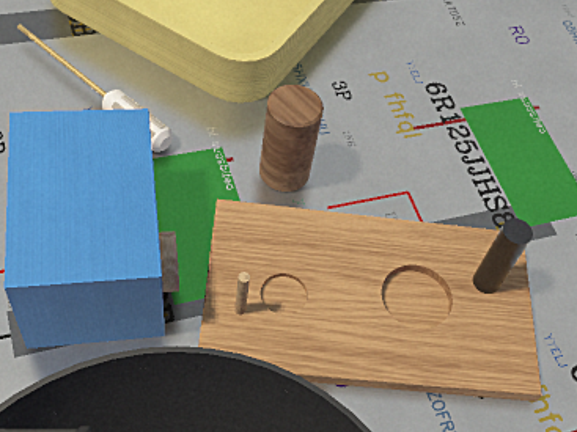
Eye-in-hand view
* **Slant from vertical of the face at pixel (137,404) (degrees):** 24
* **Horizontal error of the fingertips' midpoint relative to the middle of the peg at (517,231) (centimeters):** 23
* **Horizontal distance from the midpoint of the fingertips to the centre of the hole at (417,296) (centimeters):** 20
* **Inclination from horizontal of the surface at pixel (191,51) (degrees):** 89
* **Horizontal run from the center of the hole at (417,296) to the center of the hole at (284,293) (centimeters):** 7
